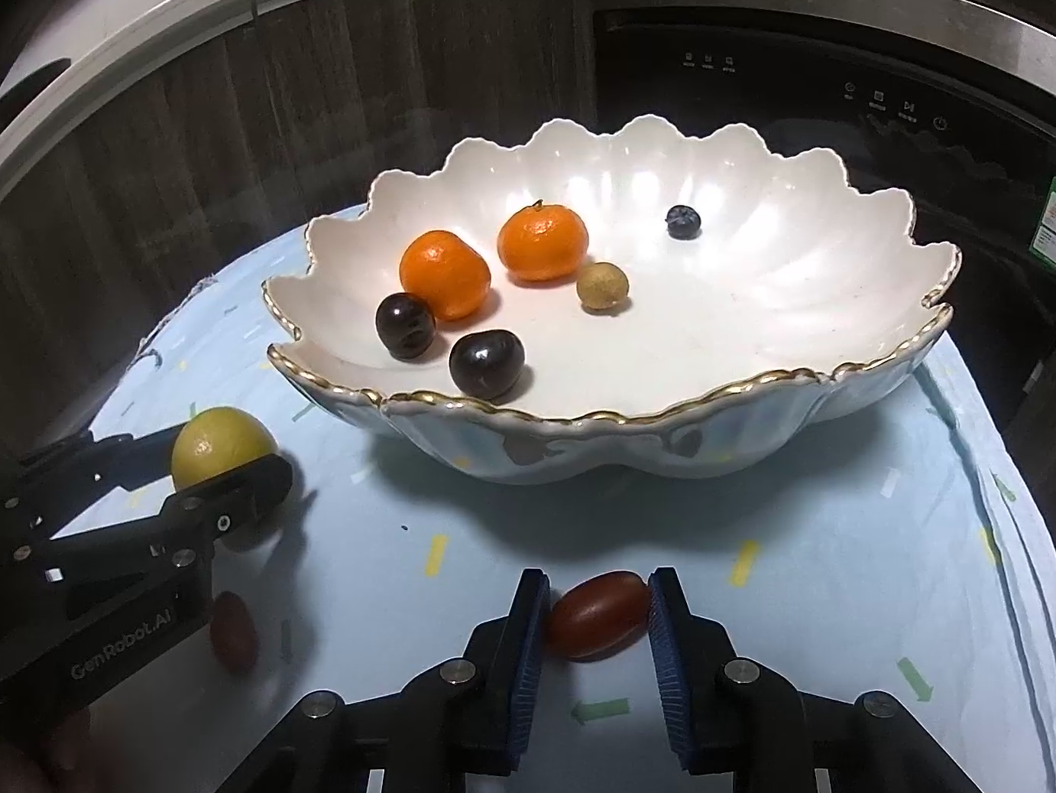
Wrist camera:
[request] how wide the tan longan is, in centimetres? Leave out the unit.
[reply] 2.3
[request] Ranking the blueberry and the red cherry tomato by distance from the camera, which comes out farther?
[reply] blueberry
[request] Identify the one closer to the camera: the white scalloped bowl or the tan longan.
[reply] white scalloped bowl
